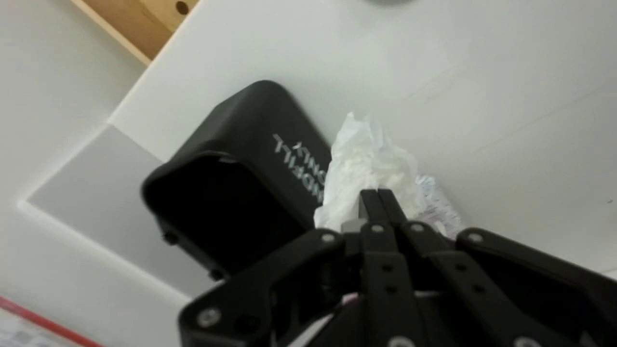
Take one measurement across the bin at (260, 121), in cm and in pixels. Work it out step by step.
Real size: about 20.4 cm
Opposite edges: (166, 240), (316, 128)
Size in the image = sqrt((316 - 166)^2 + (240 - 128)^2) = 187 px
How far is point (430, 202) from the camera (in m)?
0.433
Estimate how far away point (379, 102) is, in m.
0.400
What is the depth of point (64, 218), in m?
0.409
